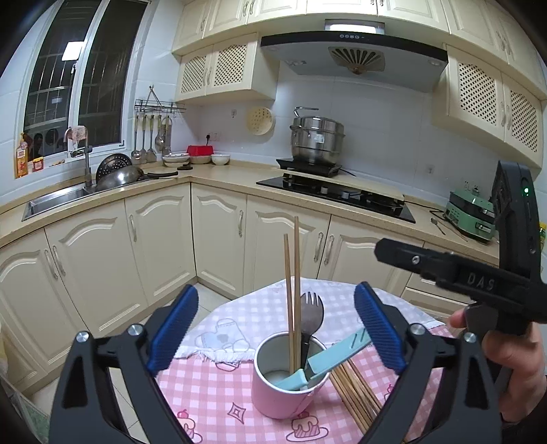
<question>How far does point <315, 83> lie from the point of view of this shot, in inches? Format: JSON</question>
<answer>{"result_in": 46}</answer>
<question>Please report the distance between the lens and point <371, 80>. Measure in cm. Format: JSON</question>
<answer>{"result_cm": 99}</answer>
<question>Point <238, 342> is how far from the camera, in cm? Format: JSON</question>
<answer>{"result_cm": 31}</answer>
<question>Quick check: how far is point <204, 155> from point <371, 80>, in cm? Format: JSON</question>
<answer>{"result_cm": 136}</answer>
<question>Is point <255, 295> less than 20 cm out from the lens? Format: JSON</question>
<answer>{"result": false}</answer>
